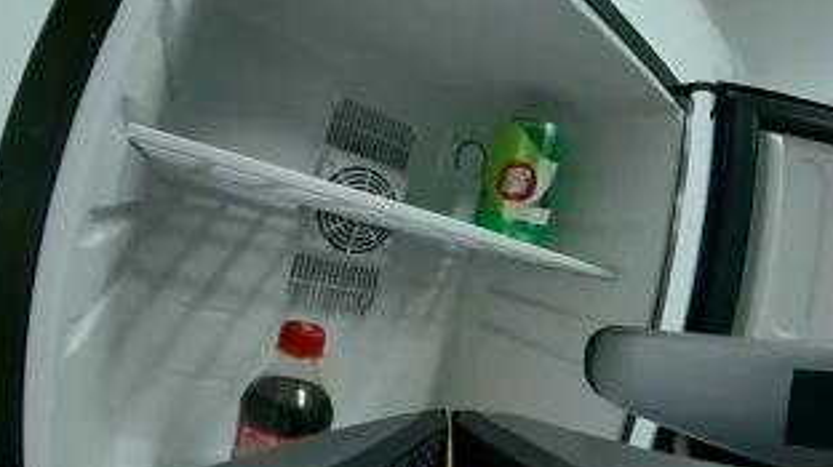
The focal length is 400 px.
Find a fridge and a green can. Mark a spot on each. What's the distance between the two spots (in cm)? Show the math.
Fridge: at (287, 44), depth: about 32.3 cm
Green can: at (524, 158), depth: about 32.4 cm
Gap across the image: about 22.8 cm
Depth gap = 32.4 - 32.3 = 0.1 cm
Straight-line distance = sqrt(gap across the image^2 + depth gap^2) = sqrt(22.8^2 + 0.1^2) = 22.8 cm
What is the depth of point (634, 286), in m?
0.324
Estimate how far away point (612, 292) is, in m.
0.338
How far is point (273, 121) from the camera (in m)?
0.324
